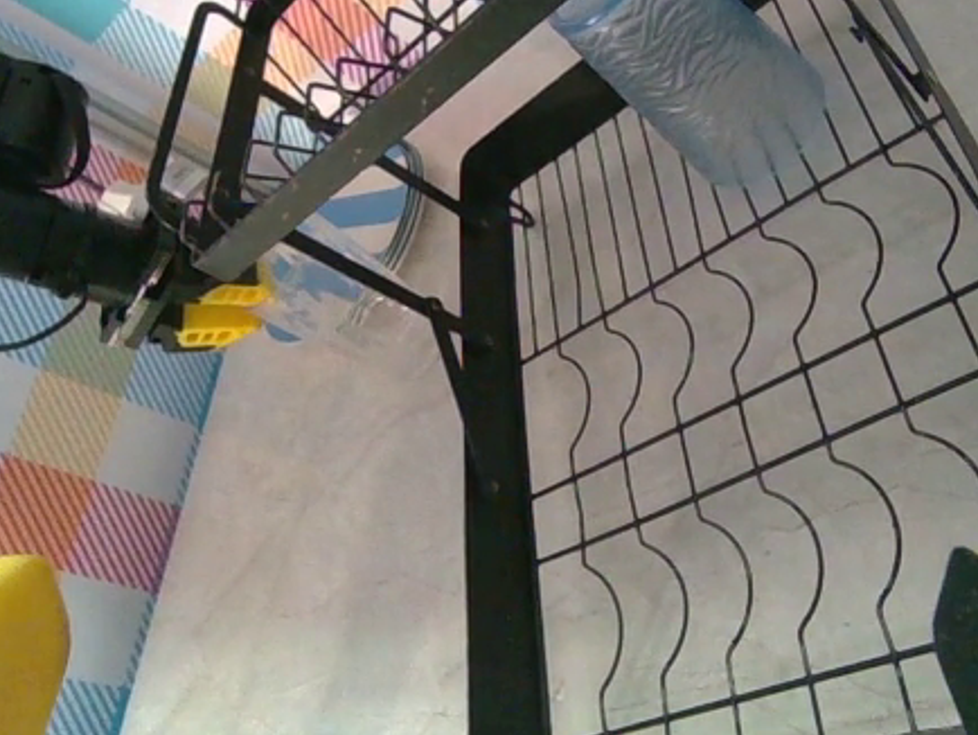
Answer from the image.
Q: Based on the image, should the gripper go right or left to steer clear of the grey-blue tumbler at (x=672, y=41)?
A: left
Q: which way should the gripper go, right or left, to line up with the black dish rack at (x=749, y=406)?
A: right
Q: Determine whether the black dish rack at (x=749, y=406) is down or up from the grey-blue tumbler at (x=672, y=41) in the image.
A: down
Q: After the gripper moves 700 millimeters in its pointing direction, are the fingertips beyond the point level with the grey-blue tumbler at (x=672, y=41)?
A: Yep.
